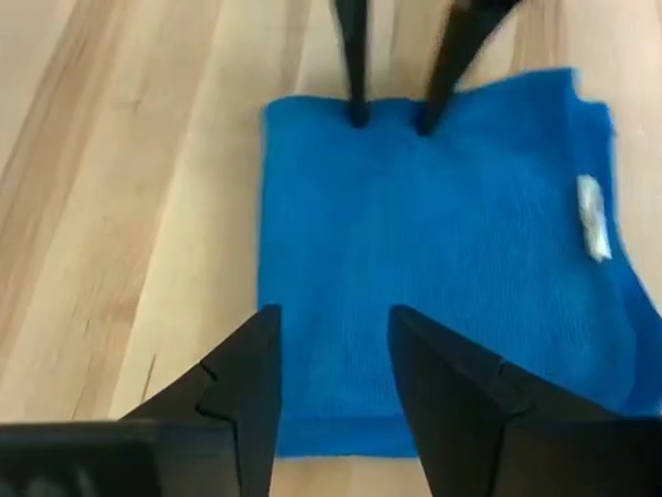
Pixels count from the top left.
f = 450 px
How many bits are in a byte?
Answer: Eight
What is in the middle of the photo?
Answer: A folded blue cloth
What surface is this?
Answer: It's a light wooden surface, probably a tabletop.
quick q: the spot at column 510, row 98 under 40cm from the cam? Reply YES or NO.
Answer: YES
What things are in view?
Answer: A folded blue cloth with a small white tag, black gripper fingers at the bottom, and two dark prongs at the top, all over a wooden surface.
